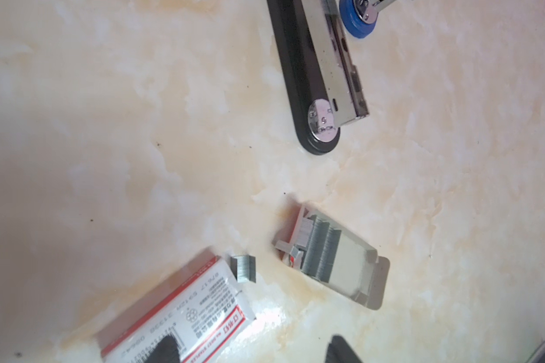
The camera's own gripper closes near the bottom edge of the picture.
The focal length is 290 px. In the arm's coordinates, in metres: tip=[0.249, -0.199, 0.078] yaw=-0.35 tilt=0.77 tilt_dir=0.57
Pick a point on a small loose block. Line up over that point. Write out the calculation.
Small loose block: at (244, 269)
Going straight down, the gripper lands at: (186, 308)
Error right in the image ≈ 0.039 m
Error up in the image ≈ 0.014 m
Image right, in the arm's axes = (cos(yaw), sin(yaw)) = (cos(-0.35), sin(-0.35)) = (0.939, -0.343)
Image up, in the arm's axes = (-sin(yaw), cos(yaw)) = (0.343, 0.939)
Move = error right × image right + error up × image up = 0.039 × (0.939, -0.343) + 0.014 × (0.343, 0.939) = (0.041, 0.000) m
Goal = tip + move = (0.249, -0.199) + (0.041, 0.000) = (0.290, -0.199) m
Distance to move = √(0.041² + 0.000²) = 0.041 m
Lined up before moving (within 0.02 m)? 0.041 ≥ 0.02, so no
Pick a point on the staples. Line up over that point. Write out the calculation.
Staples: at (319, 248)
Going straight down, the gripper lands at: (186, 308)
Error right in the image ≈ 0.094 m
Error up in the image ≈ 0.023 m
Image right, in the arm's axes = (cos(yaw), sin(yaw)) = (cos(-0.35), sin(-0.35)) = (0.939, -0.343)
Image up, in the arm's axes = (-sin(yaw), cos(yaw)) = (0.343, 0.939)
Move = error right × image right + error up × image up = 0.094 × (0.939, -0.343) + 0.023 × (0.343, 0.939) = (0.096, -0.011) m
Goal = tip + move = (0.249, -0.199) + (0.096, -0.011) = (0.345, -0.210) m
Distance to move = √(0.096² + (-0.011)²) = 0.097 m
Lined up before moving (within 0.02 m)? 0.097 ≥ 0.02, so no
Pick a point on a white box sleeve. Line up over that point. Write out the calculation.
White box sleeve: at (201, 318)
Going straight down, the gripper lands at: (186, 308)
Error right in the image ≈ 0.008 m
Error up in the image ≈ -0.005 m
Image right, in the arm's axes = (cos(yaw), sin(yaw)) = (cos(-0.35), sin(-0.35)) = (0.939, -0.343)
Image up, in the arm's axes = (-sin(yaw), cos(yaw)) = (0.343, 0.939)
Move = error right × image right + error up × image up = 0.008 × (0.939, -0.343) + (-0.005) × (0.343, 0.939) = (0.006, -0.007) m
Goal = tip + move = (0.249, -0.199) + (0.006, -0.007) = (0.255, -0.206) m
Distance to move = √(0.006² + (-0.007)²) = 0.009 m
Lined up before moving (within 0.02 m)? 0.009 < 0.02, so yes
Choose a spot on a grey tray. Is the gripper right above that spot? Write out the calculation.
Grey tray: at (365, 282)
Going straight down, the gripper lands at: (186, 308)
Error right in the image ≈ 0.146 m
Error up in the image ≈ -0.004 m
Image right, in the arm's axes = (cos(yaw), sin(yaw)) = (cos(-0.35), sin(-0.35)) = (0.939, -0.343)
Image up, in the arm's axes = (-sin(yaw), cos(yaw)) = (0.343, 0.939)
Move = error right × image right + error up × image up = 0.146 × (0.939, -0.343) + (-0.004) × (0.343, 0.939) = (0.136, -0.054) m
Goal = tip + move = (0.249, -0.199) + (0.136, -0.054) = (0.385, -0.253) m
Distance to move = √(0.136² + (-0.054)²) = 0.146 m
Lined up (within 0.02 m)? 0.146 ≥ 0.02, so no
